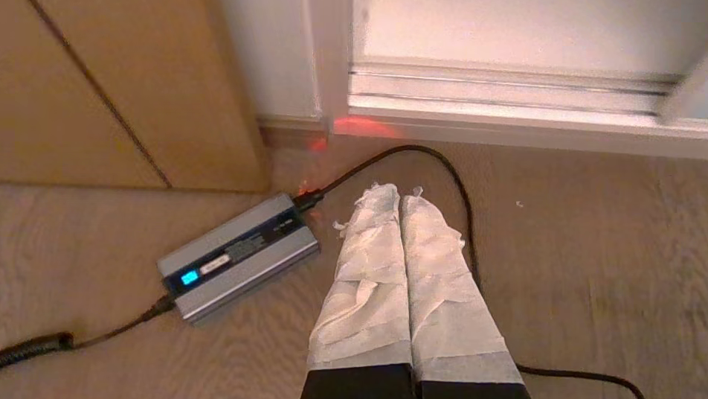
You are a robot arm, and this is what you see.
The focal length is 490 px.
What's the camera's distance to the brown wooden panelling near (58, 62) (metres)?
around 0.519 m
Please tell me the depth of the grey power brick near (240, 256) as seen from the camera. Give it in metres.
around 0.696 m
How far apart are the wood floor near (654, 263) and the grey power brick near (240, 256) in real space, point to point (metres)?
around 0.635 m
